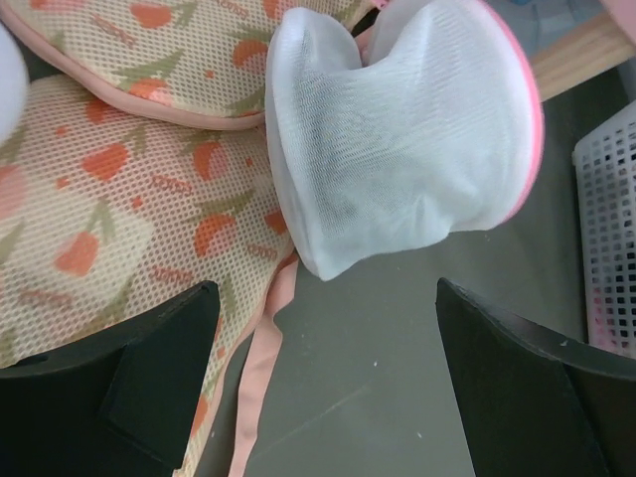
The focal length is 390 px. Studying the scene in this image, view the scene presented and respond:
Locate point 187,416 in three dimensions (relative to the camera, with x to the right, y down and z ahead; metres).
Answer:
(-0.041, 0.054, 0.117)

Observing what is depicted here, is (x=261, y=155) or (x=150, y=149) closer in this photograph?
(x=150, y=149)

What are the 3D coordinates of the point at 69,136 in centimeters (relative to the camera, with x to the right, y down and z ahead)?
(-13.5, -5.4, 20.3)

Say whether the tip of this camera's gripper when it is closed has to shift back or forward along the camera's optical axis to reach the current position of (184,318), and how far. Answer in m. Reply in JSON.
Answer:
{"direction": "back", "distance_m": 0.035}

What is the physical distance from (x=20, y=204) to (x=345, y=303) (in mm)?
213

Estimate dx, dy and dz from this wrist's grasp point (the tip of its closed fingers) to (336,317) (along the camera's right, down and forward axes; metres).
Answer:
(0.009, 0.041, 0.150)

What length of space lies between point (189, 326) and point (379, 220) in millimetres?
112

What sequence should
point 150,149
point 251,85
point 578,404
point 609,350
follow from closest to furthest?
point 578,404 → point 150,149 → point 251,85 → point 609,350

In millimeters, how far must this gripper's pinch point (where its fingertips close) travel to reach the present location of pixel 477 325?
60

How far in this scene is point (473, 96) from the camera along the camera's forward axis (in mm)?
183

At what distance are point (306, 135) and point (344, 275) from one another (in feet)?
0.538

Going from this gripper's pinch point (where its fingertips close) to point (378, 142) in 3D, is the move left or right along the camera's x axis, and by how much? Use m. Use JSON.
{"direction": "right", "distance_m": 0.023}

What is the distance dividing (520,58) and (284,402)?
0.254 metres

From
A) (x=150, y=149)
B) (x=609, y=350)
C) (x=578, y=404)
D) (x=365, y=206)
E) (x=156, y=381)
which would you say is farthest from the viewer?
(x=609, y=350)

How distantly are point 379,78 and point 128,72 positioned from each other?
0.448ft

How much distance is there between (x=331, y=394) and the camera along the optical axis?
289mm

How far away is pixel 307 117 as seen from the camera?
0.160 metres

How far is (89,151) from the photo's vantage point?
0.667 feet

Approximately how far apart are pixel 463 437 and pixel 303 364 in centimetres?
16.5

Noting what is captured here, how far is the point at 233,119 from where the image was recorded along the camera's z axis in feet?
0.775

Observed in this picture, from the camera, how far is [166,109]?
0.707 ft

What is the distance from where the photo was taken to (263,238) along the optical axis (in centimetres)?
23.9

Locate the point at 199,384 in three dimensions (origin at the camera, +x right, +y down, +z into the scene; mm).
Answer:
(-41, 48, 128)

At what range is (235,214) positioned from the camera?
23.2 cm

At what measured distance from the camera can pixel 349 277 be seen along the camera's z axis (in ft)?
1.011

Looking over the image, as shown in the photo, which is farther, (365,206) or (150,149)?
(150,149)

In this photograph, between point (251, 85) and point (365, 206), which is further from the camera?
point (251, 85)
